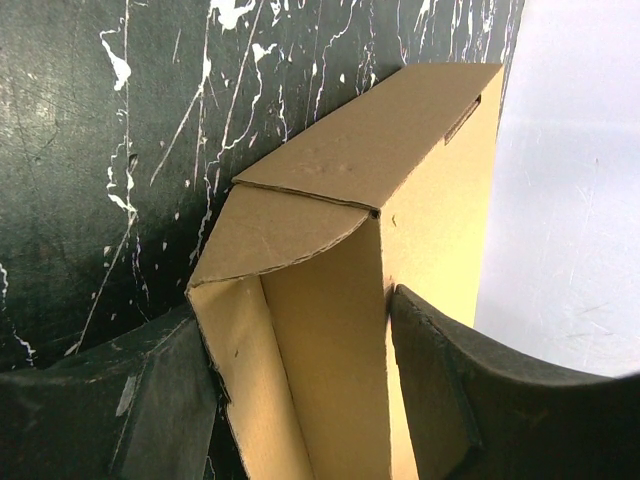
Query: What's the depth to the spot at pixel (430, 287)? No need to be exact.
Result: 7 inches
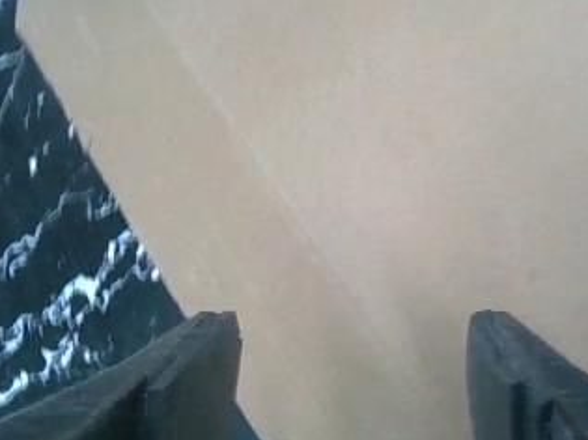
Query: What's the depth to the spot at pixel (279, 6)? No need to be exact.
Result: 10 inches
